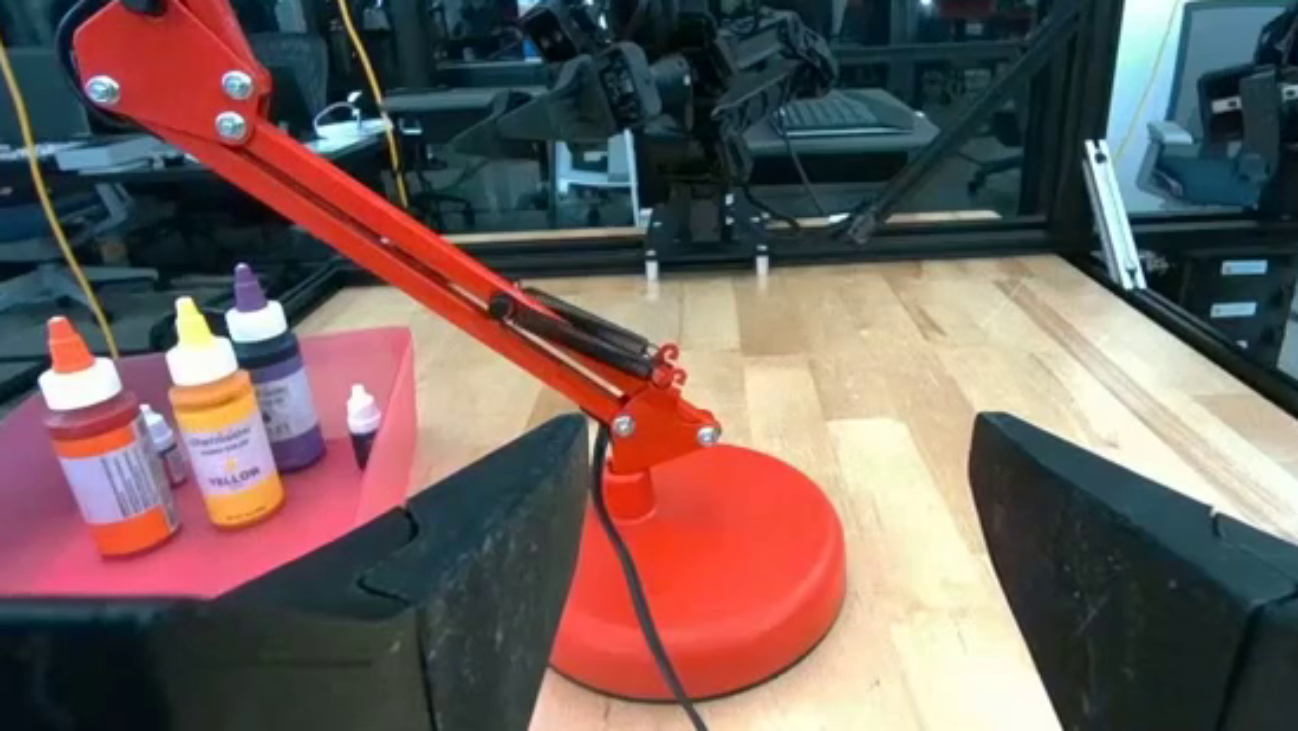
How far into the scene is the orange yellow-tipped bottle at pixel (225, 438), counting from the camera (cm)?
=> 36.2 centimetres
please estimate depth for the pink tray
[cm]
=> 36.9 centimetres
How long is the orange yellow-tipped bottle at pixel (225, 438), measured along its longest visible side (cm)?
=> 11.7 centimetres
